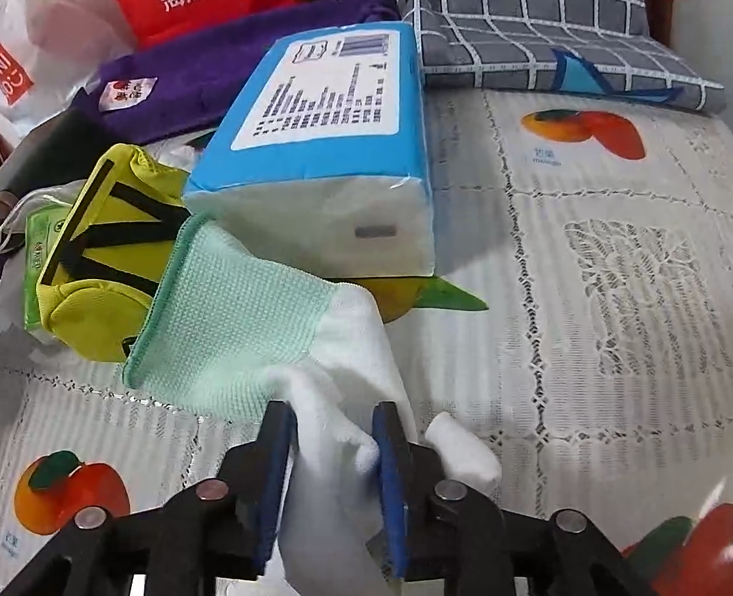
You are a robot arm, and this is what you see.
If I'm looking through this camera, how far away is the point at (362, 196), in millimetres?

131 mm

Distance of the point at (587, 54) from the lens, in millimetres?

223 mm

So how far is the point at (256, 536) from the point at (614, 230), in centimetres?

18.8 cm

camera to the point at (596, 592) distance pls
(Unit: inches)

1.8 in

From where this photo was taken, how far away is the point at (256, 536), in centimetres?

6.5 cm

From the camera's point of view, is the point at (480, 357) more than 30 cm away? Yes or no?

no

